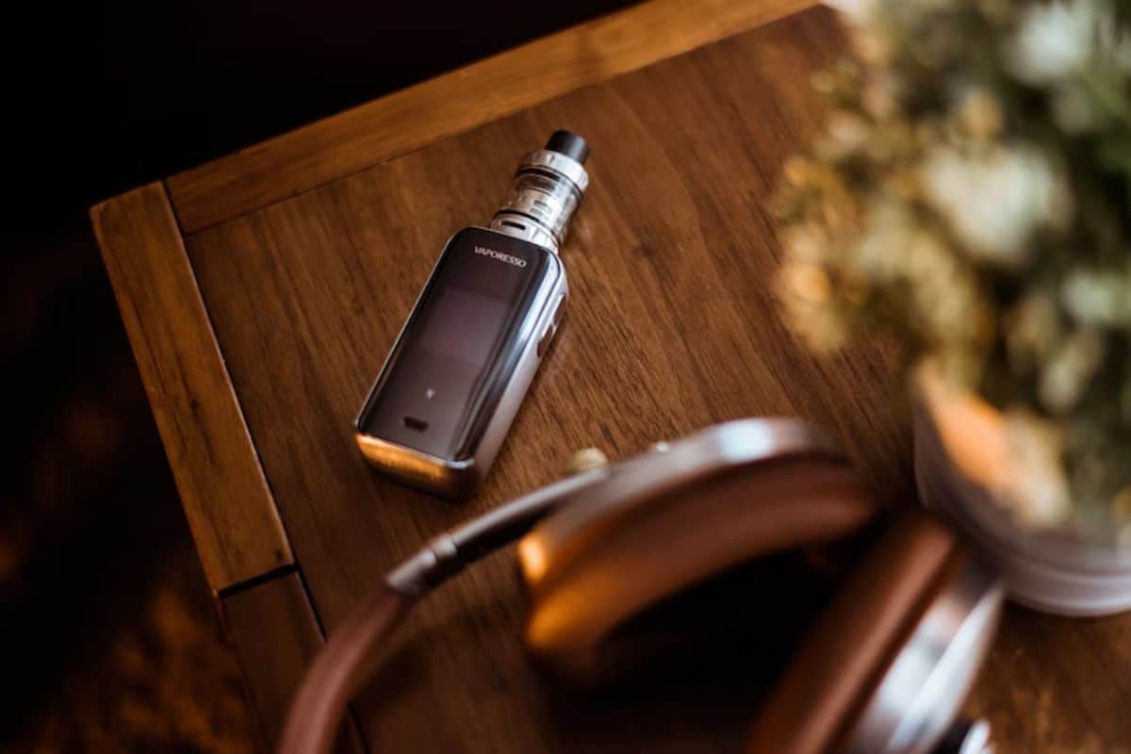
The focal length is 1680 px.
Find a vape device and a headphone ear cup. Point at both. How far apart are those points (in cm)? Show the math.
Vape device: at (479, 332), depth ≈ 51.9 cm
Headphone ear cup: at (672, 551), depth ≈ 42.2 cm
Gap across the image ≈ 7.9 cm
Depth gap = 51.9 − 42.2 = 9.7 cm
Distance = √(gap across the image² + depth gap²) = √(7.9² + 9.7²) = 12.5 cm
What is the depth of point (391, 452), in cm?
51.1
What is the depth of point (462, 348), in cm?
51.7
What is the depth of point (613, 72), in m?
0.58
